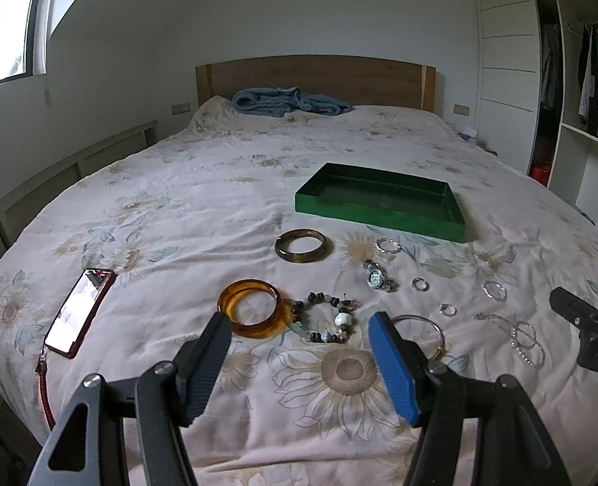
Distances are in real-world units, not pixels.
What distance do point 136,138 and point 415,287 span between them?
214.3cm

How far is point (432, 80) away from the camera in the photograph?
1.60m

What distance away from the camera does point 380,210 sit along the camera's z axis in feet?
1.36

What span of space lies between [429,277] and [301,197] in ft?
0.82

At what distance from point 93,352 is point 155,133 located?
2270mm

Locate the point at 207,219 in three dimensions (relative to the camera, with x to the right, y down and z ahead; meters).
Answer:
(-0.166, -0.044, 0.461)

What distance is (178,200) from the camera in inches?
21.34

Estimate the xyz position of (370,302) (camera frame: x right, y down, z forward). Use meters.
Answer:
(0.082, 0.069, 0.292)

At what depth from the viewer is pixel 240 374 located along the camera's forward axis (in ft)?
0.73

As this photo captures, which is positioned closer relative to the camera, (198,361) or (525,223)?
(198,361)

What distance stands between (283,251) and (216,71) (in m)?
1.94

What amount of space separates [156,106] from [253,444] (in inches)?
95.48

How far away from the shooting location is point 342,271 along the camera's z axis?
1.100ft

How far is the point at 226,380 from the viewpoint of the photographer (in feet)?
0.71

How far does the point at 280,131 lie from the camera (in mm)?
1225

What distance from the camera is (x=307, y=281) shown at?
324 mm

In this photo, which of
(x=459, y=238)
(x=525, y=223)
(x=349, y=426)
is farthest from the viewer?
(x=525, y=223)

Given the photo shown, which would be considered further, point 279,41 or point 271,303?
point 279,41

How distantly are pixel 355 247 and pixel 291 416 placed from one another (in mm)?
251

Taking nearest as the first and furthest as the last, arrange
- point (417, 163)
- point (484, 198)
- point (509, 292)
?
point (509, 292)
point (484, 198)
point (417, 163)

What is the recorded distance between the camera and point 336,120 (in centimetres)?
143.3

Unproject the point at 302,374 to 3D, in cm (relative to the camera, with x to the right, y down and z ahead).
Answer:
(0.3, 11.9, 21.9)

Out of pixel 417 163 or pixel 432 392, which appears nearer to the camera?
pixel 432 392
